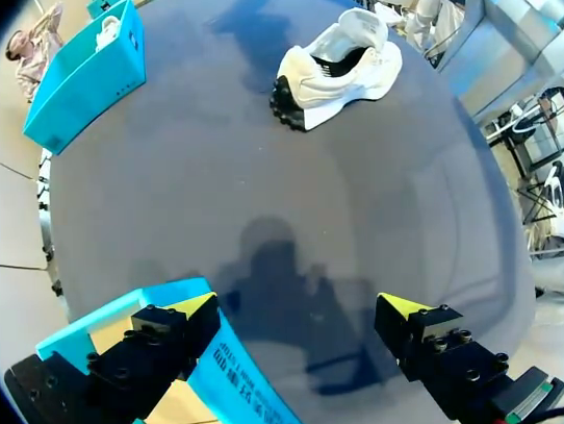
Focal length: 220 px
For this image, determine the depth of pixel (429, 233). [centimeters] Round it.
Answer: It's about 29 centimeters away.
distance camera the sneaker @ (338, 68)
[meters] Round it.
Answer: It's about 0.30 meters away.
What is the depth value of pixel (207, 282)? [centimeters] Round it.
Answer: It's roughly 27 centimeters from the lens.
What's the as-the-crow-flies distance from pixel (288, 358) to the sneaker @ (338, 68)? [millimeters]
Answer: Best guess: 444 millimeters.
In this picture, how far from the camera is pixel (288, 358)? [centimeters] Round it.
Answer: Approximately 25 centimeters.
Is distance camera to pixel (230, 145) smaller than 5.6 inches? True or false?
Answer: false
